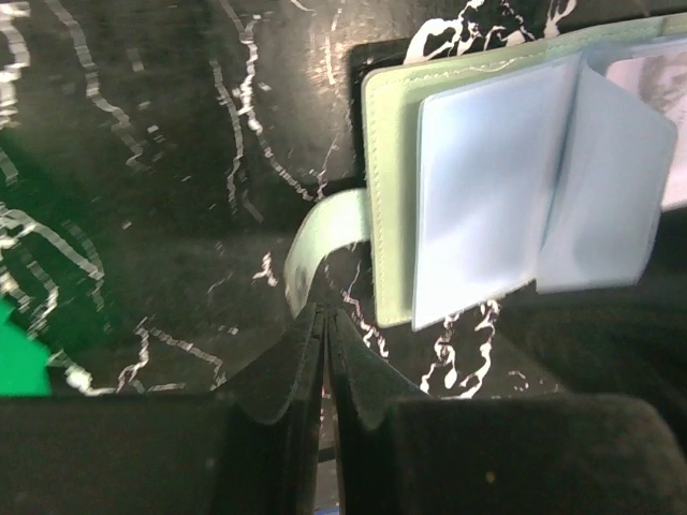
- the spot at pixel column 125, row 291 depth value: 17.8cm
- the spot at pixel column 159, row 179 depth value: 15.3cm
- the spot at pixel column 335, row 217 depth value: 17.0cm
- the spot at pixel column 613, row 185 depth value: 14.3cm
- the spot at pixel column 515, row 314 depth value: 12.9cm
